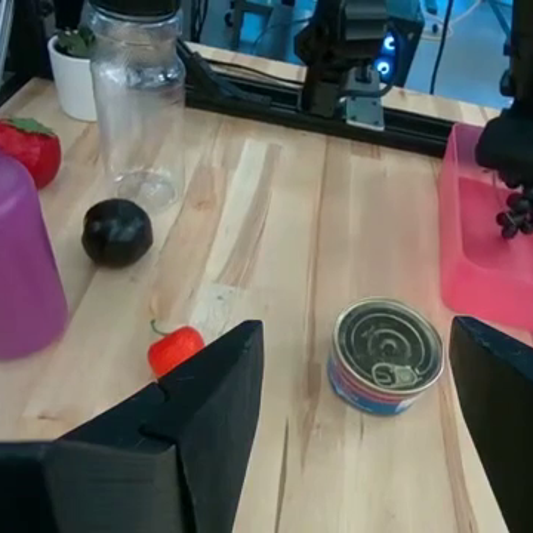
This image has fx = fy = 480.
Operator: To crop the small red tomato @ column 25, row 141 out of the photo while keeping the dark fruit @ column 119, row 228, which edge should you trim from: bottom or top?
A. bottom B. top
Robot: B
Operator: Going to the small red tomato @ column 25, row 141 after the dark fruit @ column 119, row 228, would the gripper head left or right?
A. right B. left
Robot: B
Operator: Ranking the objects by how close they appear to the image's bottom edge, closest first, does the small red tomato @ column 25, row 141 rank above the dark fruit @ column 119, row 228?
A. yes B. no
Robot: B
